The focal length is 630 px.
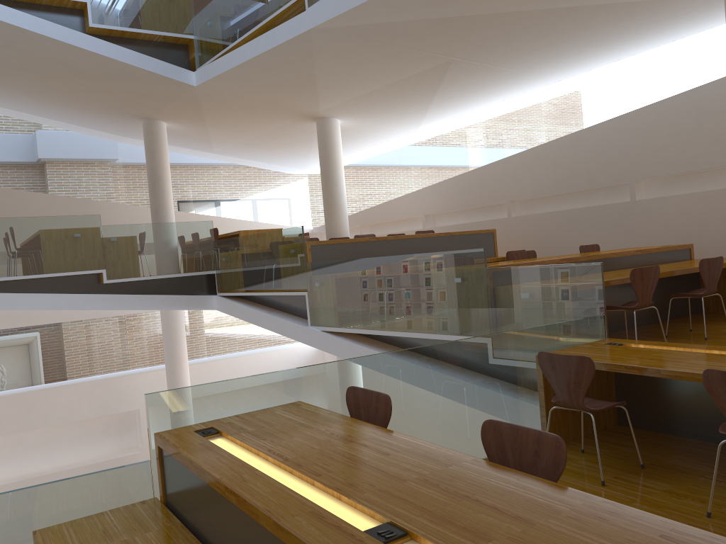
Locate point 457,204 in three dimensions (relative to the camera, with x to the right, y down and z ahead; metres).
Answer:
(1.67, -1.20, 11.10)

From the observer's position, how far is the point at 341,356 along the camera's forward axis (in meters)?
7.08

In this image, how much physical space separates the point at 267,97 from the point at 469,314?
5975 mm

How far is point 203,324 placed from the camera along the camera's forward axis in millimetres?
14308

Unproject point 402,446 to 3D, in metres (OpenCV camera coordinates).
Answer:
(0.15, 0.66, 2.38)

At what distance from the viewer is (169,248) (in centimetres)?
925

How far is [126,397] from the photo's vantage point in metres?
13.1

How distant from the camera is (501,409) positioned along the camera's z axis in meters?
4.02

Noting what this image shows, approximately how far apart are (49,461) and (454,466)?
12.9 m

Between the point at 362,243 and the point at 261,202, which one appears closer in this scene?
the point at 362,243

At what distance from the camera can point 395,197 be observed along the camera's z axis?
12806 mm

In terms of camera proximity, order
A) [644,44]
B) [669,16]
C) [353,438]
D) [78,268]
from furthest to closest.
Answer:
[78,268] → [644,44] → [669,16] → [353,438]

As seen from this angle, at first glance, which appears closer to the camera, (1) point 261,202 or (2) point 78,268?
(2) point 78,268

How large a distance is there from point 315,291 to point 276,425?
464cm

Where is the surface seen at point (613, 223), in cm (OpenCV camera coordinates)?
(340, -66, 853)

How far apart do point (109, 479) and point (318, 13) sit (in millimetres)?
5503

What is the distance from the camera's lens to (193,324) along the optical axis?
14191 mm

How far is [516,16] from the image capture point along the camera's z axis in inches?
268

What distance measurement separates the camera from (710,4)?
6.61 metres

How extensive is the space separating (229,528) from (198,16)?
8.82m

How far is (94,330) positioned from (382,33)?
30.0ft

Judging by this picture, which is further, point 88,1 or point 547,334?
point 88,1

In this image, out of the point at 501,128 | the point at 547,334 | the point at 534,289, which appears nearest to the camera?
the point at 547,334
